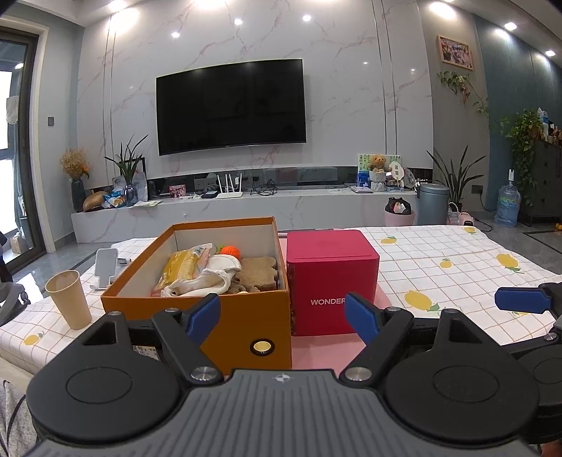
Any idea how wide the red box located at [333, 281] is? Round it.
Answer: 12 cm
